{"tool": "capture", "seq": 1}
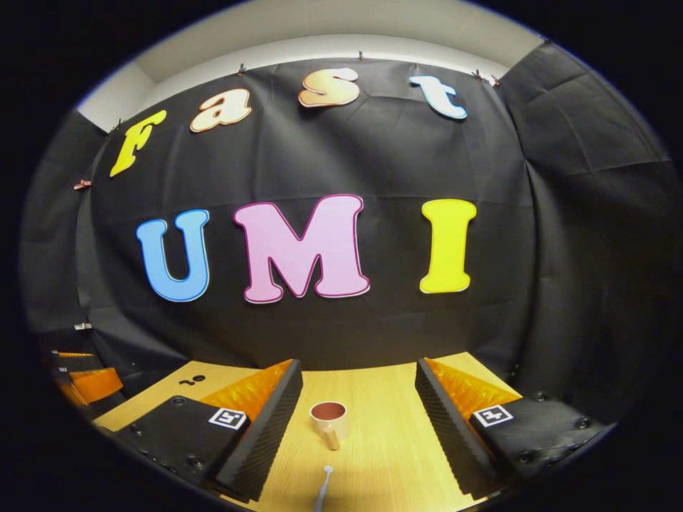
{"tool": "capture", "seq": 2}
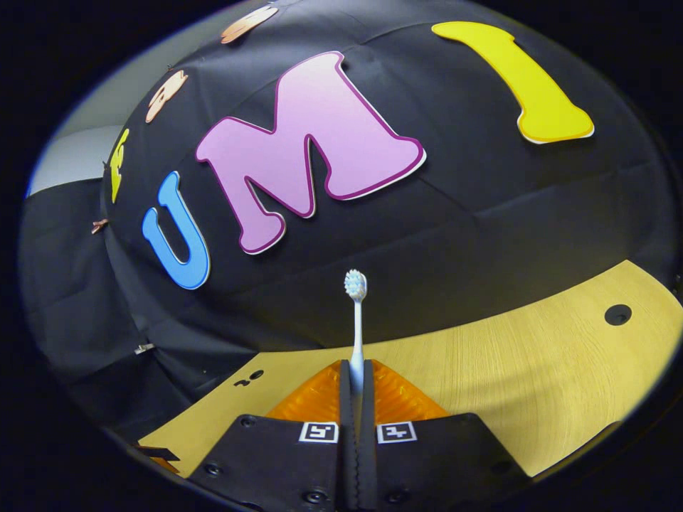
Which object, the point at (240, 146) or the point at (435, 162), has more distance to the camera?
the point at (240, 146)
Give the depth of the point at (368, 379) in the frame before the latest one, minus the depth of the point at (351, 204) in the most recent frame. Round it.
28 cm
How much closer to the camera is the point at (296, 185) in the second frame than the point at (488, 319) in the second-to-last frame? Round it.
31 cm
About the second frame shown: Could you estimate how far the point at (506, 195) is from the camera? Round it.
24 cm
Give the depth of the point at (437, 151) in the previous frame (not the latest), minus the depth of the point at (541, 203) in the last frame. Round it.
37 cm
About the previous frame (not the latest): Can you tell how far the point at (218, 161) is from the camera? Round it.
56 cm
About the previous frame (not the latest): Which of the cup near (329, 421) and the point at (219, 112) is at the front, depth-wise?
the cup near (329, 421)
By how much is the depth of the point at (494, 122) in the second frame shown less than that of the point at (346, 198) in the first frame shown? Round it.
39 cm
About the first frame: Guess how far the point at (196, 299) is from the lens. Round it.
61 cm
